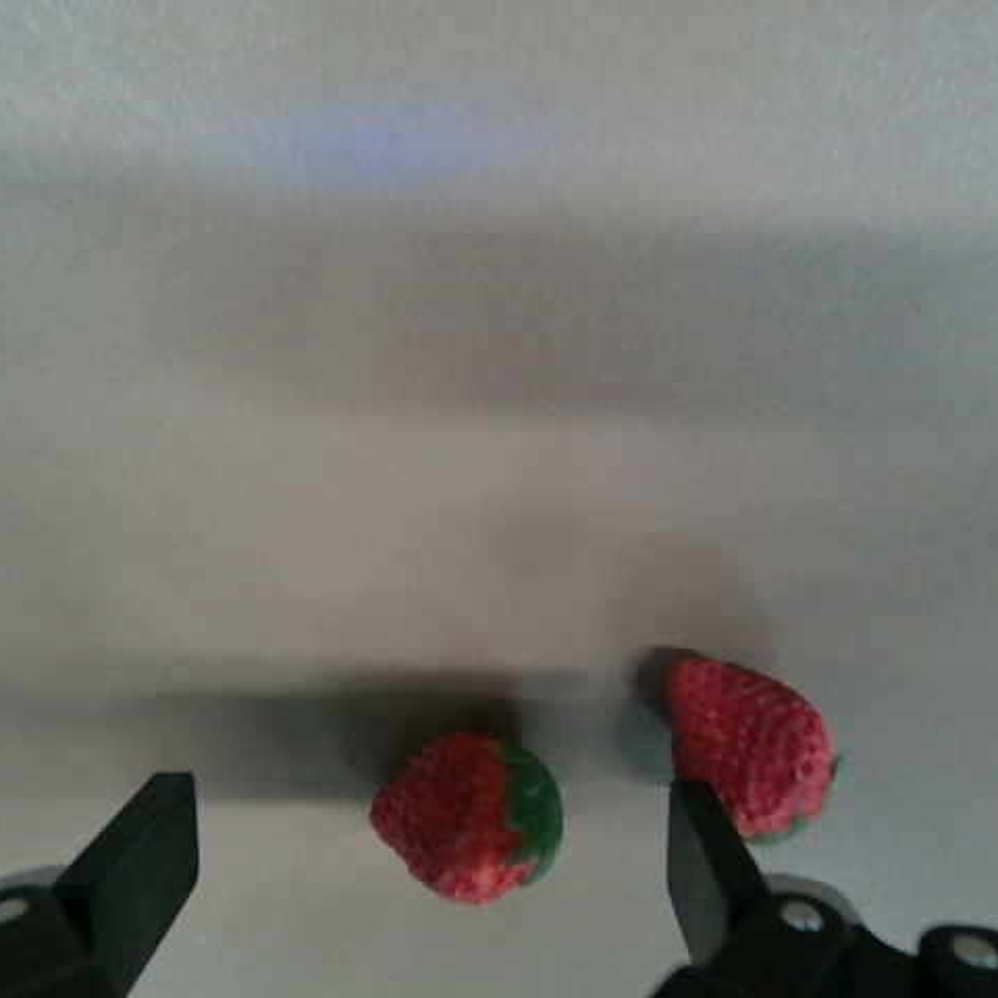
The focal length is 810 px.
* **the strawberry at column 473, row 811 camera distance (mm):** 151
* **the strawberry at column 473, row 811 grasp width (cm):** 3.3
